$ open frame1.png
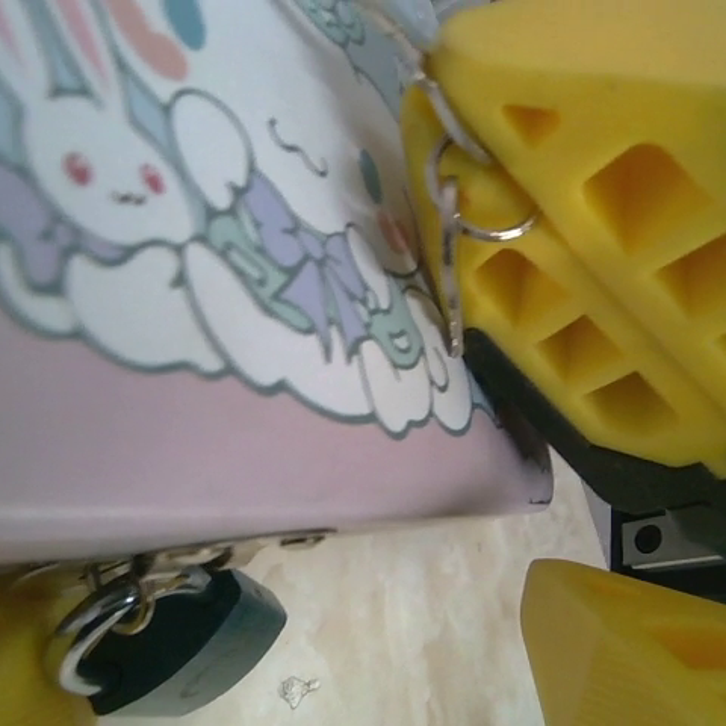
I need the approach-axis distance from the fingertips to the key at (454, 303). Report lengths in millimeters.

Approximately 7 millimetres

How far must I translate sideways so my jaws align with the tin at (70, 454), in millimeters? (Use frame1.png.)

16 millimetres to the left

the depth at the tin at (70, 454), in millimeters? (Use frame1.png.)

Approximately 38 millimetres

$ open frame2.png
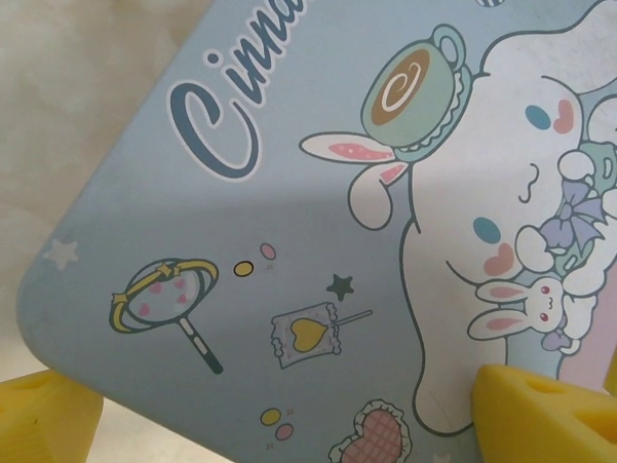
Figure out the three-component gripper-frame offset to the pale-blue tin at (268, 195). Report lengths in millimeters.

4 millimetres to the left, 44 millimetres up, 9 millimetres forward

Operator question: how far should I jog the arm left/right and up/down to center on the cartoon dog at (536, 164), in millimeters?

61 millimetres to the right, 46 millimetres up

